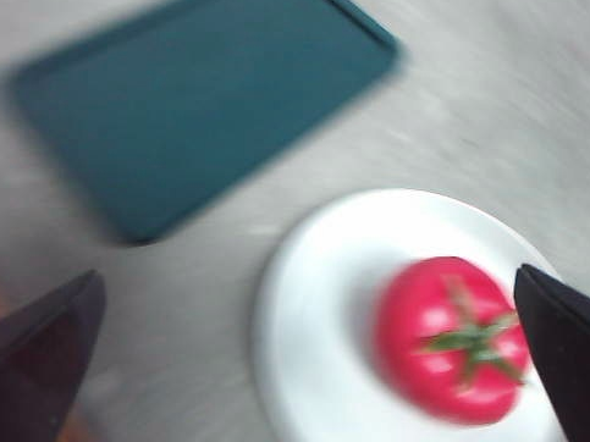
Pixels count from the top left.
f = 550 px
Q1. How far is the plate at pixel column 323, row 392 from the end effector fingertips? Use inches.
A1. 7.8 inches

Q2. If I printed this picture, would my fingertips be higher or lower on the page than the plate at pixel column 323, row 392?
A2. higher

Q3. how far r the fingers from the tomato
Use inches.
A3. 6.4 inches

